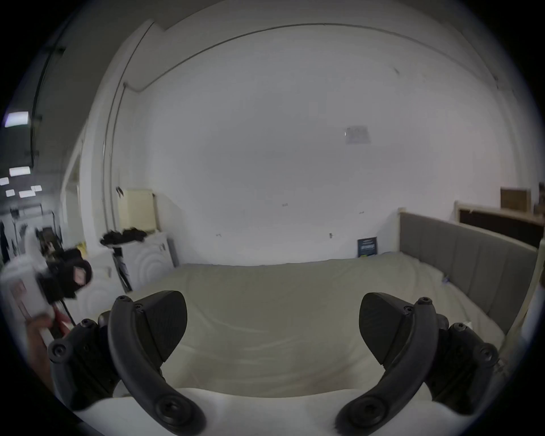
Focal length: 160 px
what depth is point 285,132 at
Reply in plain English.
Point 285,132 has a depth from the camera of 121.1 centimetres.
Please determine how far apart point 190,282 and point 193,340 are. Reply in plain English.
Going straight from point 190,282 to point 193,340 covers 60.8 centimetres.
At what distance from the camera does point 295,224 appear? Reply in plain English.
The range from the camera to point 295,224 is 128.7 centimetres.
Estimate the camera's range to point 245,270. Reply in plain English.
Along the camera's viewing axis, point 245,270 is 120.3 centimetres out.
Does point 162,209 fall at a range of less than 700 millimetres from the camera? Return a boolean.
False
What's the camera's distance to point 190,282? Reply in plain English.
Point 190,282 lies at roughly 102.0 centimetres from the camera.
